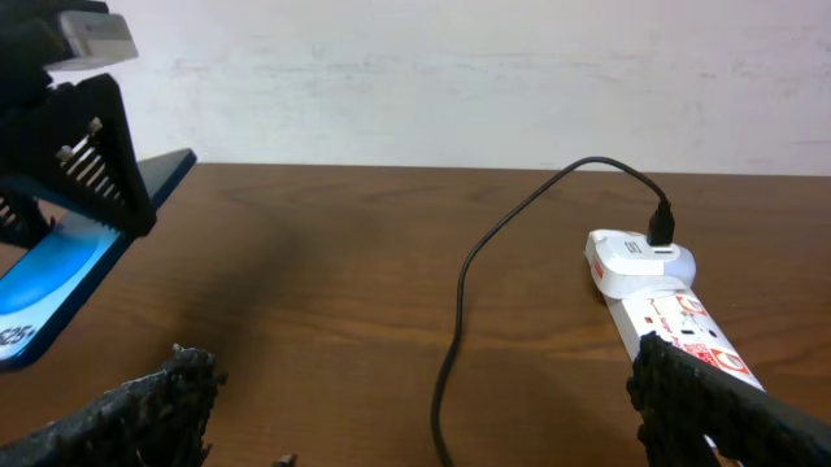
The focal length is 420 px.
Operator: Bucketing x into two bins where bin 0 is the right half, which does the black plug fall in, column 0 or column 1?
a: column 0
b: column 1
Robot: a
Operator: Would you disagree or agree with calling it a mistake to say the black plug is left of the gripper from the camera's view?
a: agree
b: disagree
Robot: a
